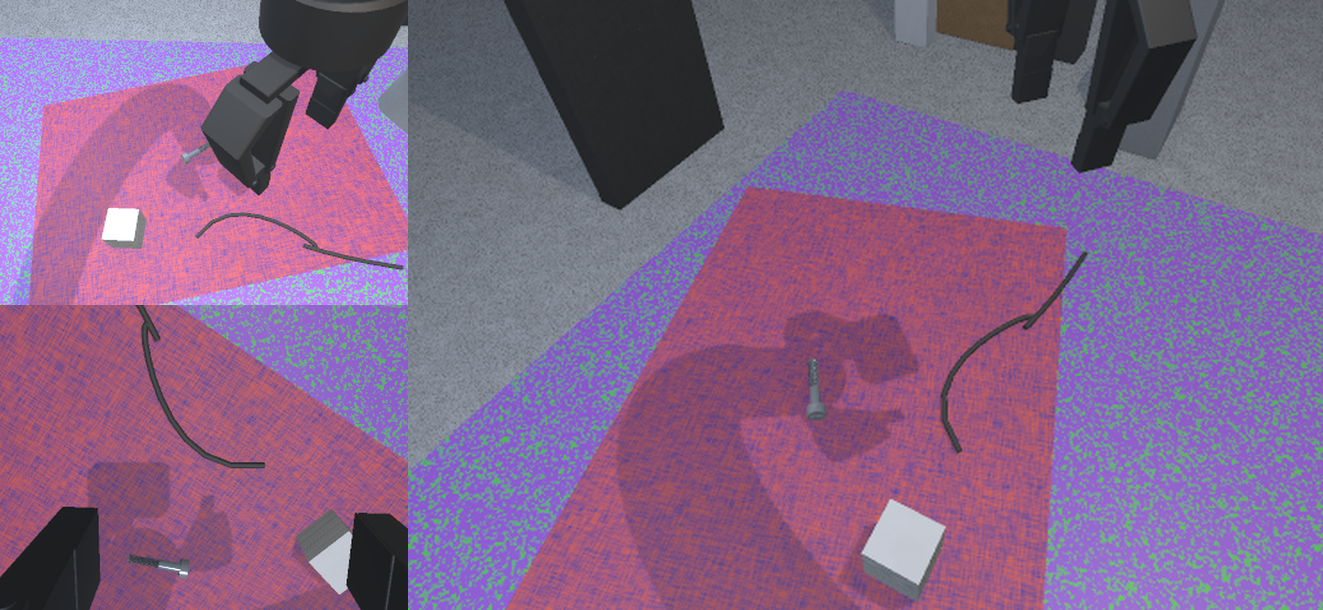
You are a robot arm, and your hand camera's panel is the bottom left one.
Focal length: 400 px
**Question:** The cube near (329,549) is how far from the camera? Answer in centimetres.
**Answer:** 38.2 cm

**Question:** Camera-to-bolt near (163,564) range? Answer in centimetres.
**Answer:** 42.0 cm

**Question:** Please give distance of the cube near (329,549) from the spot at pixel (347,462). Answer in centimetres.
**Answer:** 8.7 cm

